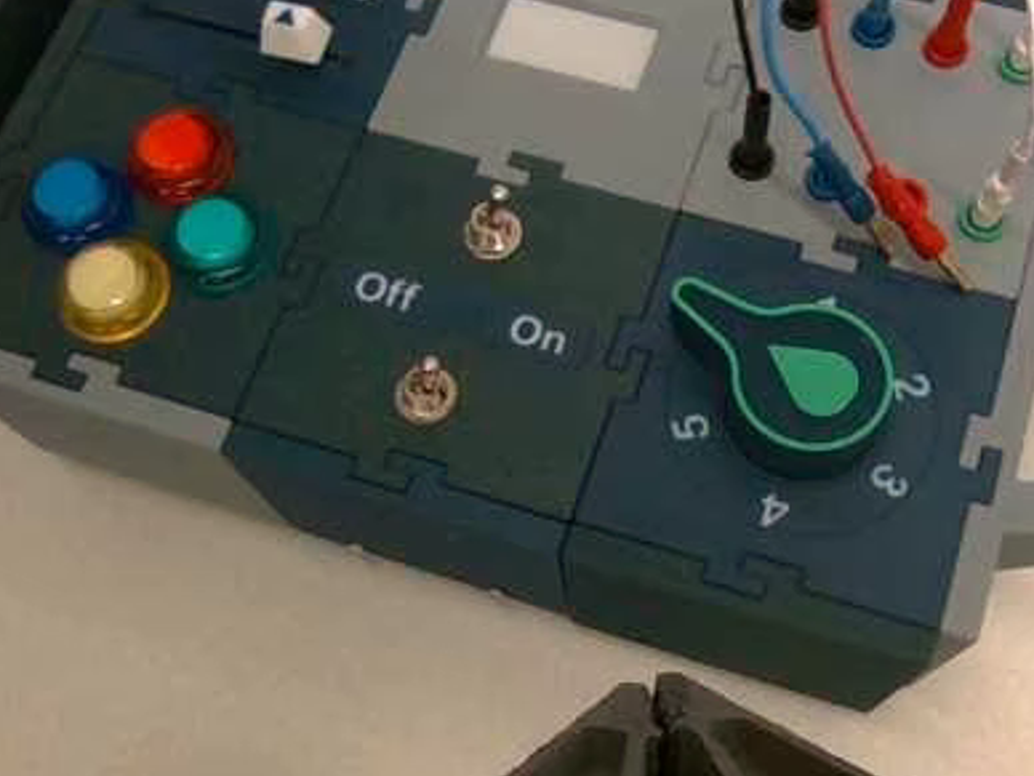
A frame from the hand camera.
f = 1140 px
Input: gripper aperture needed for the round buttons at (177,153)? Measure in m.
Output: Approximately 0.028m
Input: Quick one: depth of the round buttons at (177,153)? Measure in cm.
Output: Approximately 32.8cm
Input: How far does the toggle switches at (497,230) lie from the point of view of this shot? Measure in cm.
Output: Approximately 32.8cm
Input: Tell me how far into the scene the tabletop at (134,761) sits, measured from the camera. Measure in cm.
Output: Approximately 37.2cm
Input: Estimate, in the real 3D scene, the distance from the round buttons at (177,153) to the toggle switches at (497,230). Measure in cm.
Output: Approximately 9.6cm
